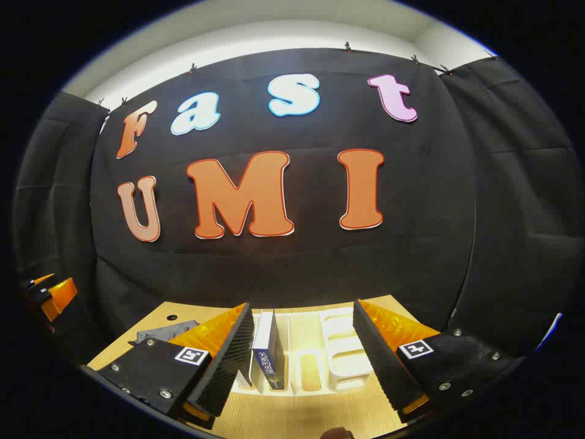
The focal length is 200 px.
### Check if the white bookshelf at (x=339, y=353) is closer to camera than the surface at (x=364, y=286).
yes

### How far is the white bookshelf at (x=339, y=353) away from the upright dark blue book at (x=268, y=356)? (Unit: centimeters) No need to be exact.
15cm

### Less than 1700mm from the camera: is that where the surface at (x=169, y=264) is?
yes

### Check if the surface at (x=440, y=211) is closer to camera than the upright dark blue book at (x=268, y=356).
no

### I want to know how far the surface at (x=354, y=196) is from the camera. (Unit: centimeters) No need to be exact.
63cm

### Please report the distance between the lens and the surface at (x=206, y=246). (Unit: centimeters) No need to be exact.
72cm

